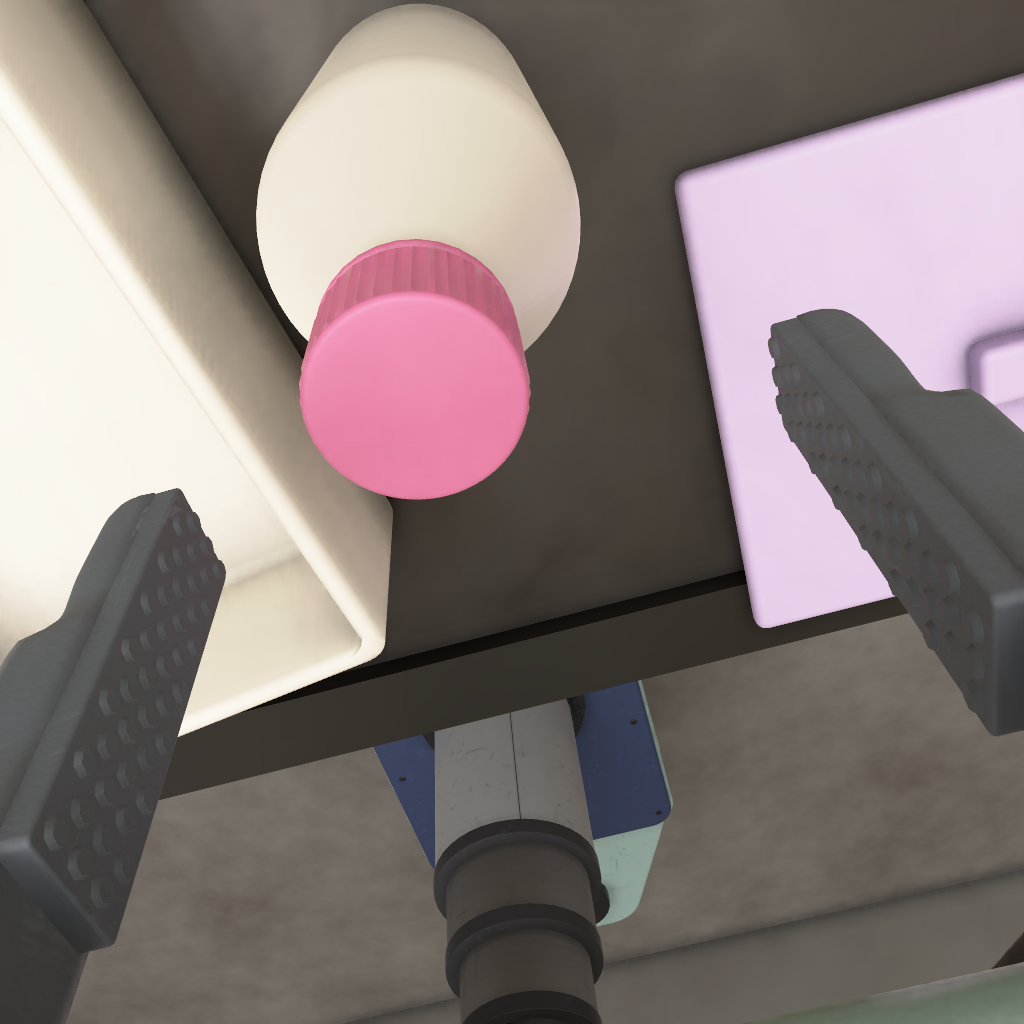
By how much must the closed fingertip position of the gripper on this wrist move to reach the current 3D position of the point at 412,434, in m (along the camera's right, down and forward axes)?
(-0.011, -0.004, 0.012)

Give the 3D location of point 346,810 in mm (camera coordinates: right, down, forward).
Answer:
(-266, 480, 1574)

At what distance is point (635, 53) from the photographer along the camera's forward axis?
0.324m

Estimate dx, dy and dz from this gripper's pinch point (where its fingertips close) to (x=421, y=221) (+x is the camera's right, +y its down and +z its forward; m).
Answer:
(-0.012, -0.042, 0.034)

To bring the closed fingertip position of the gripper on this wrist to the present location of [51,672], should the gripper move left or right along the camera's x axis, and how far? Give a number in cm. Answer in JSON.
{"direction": "left", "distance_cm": 4.4}

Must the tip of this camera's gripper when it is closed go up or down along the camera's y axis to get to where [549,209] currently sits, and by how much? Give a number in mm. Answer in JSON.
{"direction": "up", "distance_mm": 53}

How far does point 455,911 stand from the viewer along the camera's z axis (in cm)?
89.2

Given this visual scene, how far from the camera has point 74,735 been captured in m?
0.094

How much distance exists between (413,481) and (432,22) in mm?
167

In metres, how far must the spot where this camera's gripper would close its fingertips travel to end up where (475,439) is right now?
0.014

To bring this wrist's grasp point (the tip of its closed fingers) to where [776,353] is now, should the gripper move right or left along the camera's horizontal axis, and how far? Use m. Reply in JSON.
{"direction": "right", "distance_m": 0.038}

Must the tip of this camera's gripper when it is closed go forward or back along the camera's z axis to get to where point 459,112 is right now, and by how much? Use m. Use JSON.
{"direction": "forward", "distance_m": 0.054}

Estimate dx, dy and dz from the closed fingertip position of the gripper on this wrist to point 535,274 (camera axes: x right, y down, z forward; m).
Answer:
(0.008, -0.038, 0.055)

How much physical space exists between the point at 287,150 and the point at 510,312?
0.074 metres

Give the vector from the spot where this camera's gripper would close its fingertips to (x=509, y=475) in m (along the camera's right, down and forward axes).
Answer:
(0.003, -0.007, 0.270)

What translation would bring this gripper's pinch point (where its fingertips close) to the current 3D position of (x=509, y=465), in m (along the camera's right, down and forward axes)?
(0.003, -0.011, 0.268)

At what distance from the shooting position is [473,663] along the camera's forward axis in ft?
1.456

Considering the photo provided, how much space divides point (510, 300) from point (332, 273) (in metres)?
0.032

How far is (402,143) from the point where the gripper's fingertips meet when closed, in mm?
77

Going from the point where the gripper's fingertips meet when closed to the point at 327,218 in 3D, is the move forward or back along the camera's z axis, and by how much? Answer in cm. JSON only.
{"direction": "forward", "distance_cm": 4.4}
